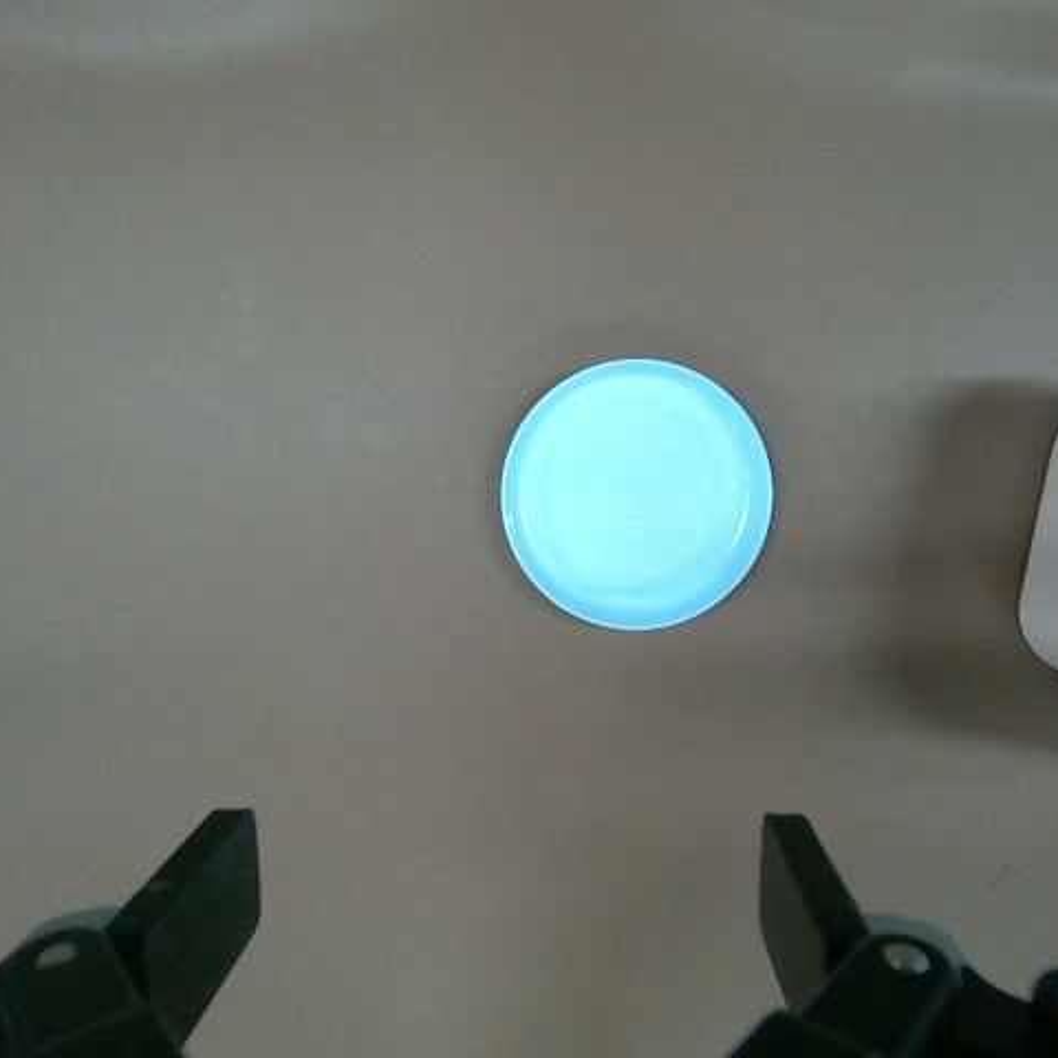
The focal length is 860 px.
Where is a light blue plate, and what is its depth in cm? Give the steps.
Location: (635, 474)
Edges: (501, 494), (772, 494)
Apparent size = 772 - 501 = 271 px
Actual size ≈ 18.7 cm
Distance from the camera = focal length × actual size / apparent size = 860 × 18.7 / 271 = 59.3 cm
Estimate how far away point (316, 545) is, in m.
0.610
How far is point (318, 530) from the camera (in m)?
0.609
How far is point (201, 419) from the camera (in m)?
0.603
